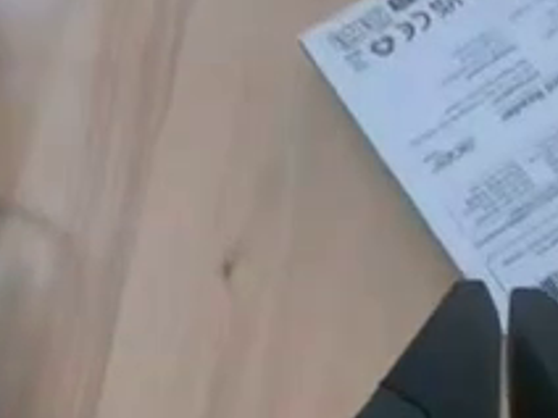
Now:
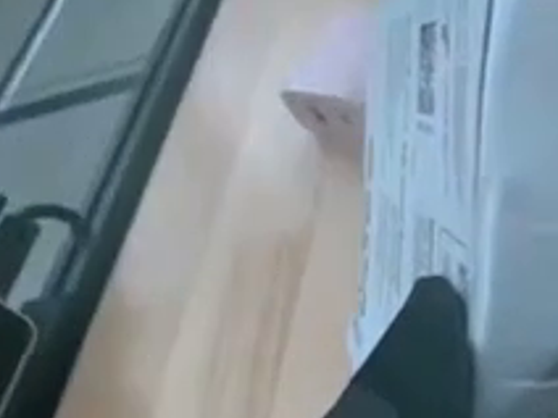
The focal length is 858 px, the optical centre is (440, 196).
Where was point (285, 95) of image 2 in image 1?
out of view
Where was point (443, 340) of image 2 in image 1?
on the gripper
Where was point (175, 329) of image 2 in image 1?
[58, 34]
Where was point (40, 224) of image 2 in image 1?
out of view
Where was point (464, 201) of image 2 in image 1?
moved
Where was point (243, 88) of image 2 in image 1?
out of view
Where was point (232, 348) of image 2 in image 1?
[123, 47]
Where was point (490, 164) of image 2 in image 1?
moved
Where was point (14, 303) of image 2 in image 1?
out of view
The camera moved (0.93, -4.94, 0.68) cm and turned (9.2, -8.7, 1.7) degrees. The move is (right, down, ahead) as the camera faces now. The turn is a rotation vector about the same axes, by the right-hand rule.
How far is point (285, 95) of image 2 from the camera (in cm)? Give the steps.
In image 1: out of view, so can't triangulate
Estimated depth ~ 31.4 cm
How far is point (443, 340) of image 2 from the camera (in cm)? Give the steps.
In image 1: it moves with the camera, so can't triangulate
Estimated depth ~ 8.6 cm
